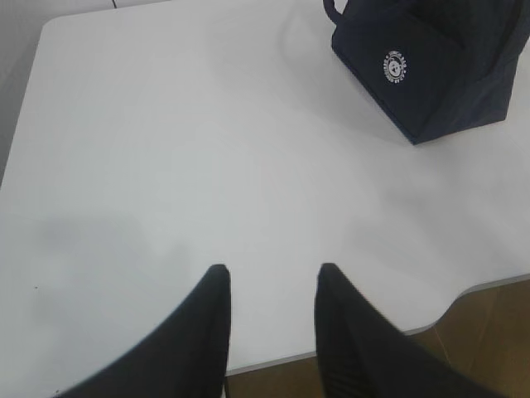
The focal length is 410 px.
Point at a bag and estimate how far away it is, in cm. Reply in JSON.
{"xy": [435, 61], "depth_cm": 38.6}
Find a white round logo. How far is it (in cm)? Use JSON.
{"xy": [394, 65], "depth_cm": 43.5}
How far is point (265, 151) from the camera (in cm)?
45.8
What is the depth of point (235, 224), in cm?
40.2
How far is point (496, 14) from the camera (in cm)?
33.3
